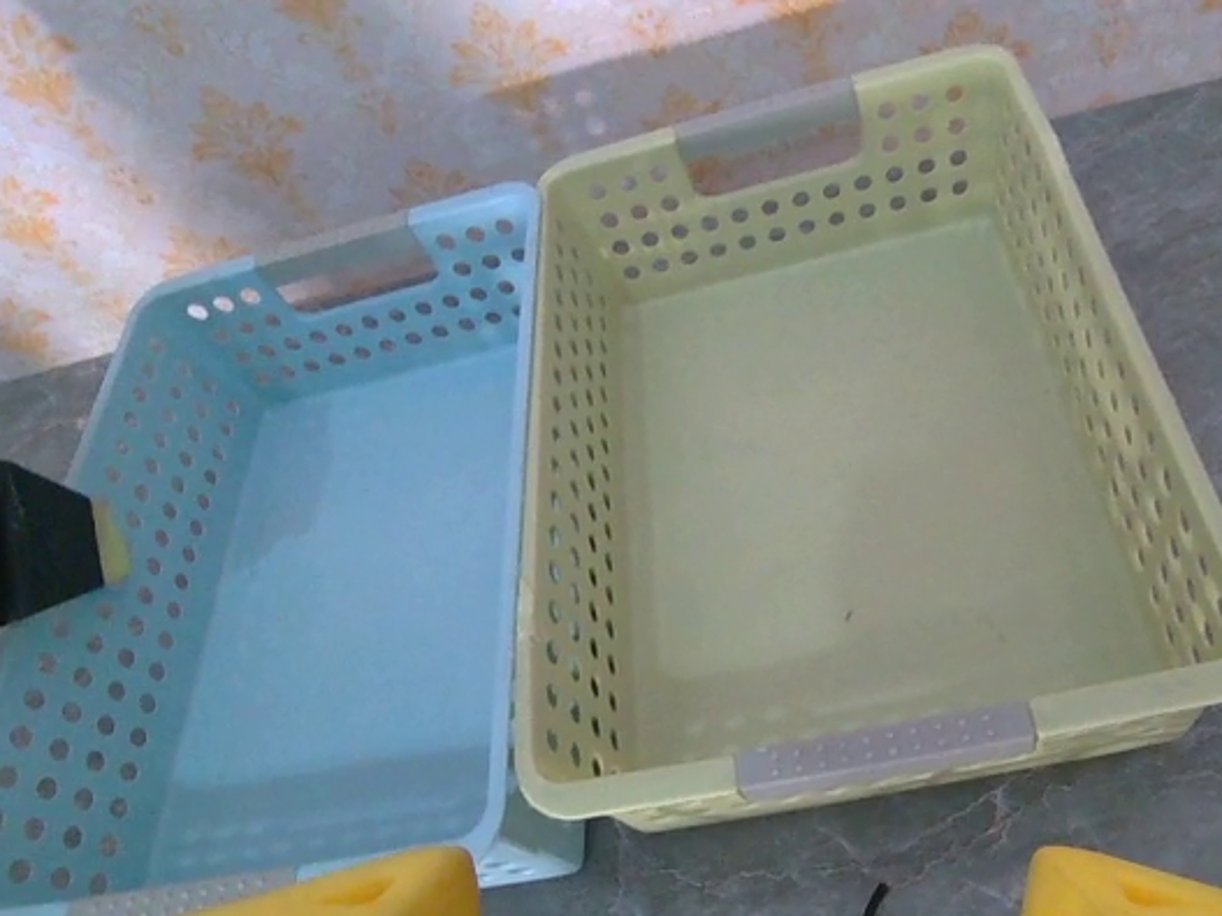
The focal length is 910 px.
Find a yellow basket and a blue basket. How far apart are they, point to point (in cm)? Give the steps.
Yellow basket: at (875, 527), depth ~ 36.5 cm
Blue basket: at (284, 701), depth ~ 39.0 cm
Gap across the image ~ 26.3 cm
Depth gap = 39.0 - 36.5 = 2.5 cm
Straight-line distance = sqrt(gap across the image**2 + depth gap**2) = sqrt(26.3**2 + 2.5**2) = 26.4 cm
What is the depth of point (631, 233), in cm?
42.8
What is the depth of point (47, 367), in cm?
56.5
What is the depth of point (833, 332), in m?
0.421
